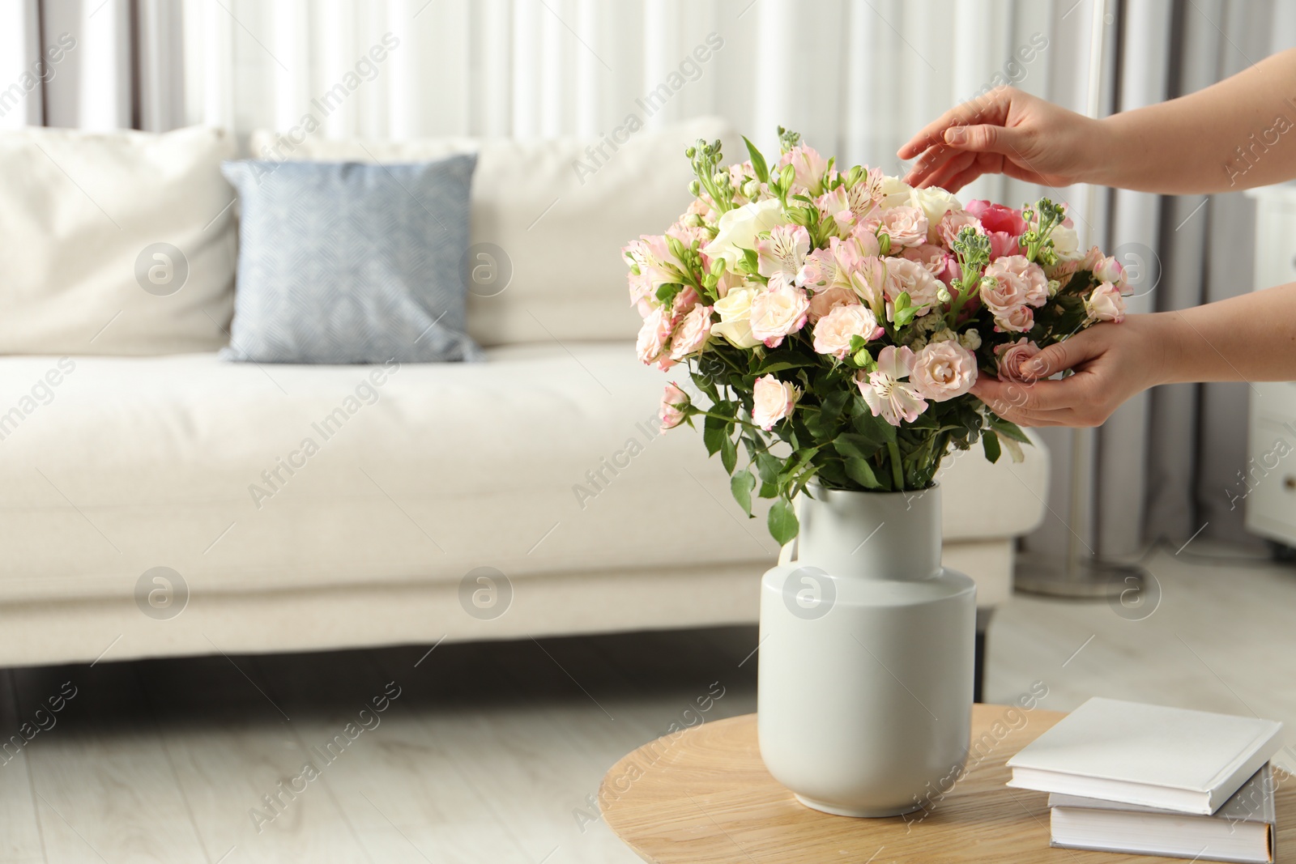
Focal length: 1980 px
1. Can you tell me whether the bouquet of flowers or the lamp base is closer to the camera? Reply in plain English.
The closer one is the bouquet of flowers.
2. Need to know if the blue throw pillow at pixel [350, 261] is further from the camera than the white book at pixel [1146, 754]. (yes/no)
Yes
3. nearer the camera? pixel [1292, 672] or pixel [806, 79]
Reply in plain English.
Pixel [1292, 672] is closer to the camera.
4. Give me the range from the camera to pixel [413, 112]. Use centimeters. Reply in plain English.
Estimated at 342 cm.
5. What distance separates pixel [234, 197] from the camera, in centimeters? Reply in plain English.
Close to 310 cm.
